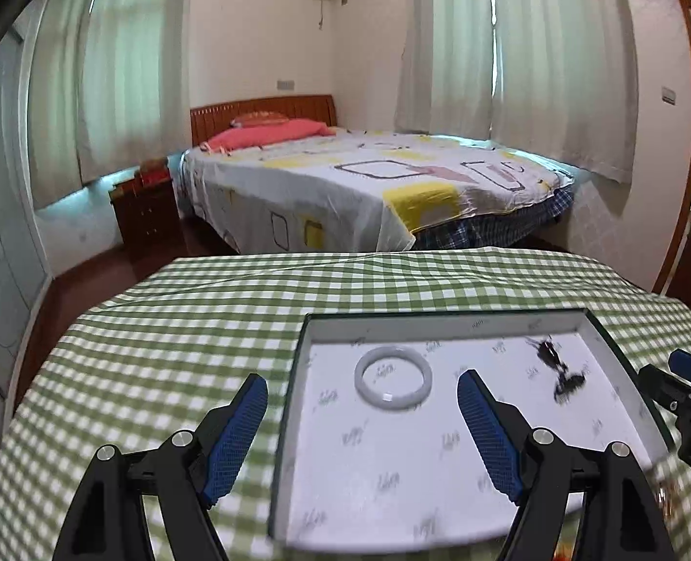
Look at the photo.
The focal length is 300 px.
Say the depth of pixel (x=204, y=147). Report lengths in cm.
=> 180.6cm
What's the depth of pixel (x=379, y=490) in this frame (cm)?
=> 16.7cm
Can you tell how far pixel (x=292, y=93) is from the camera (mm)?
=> 2311mm
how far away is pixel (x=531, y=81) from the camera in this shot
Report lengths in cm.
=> 113.0cm
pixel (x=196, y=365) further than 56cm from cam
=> no
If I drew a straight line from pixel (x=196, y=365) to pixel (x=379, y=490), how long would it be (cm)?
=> 21.9cm
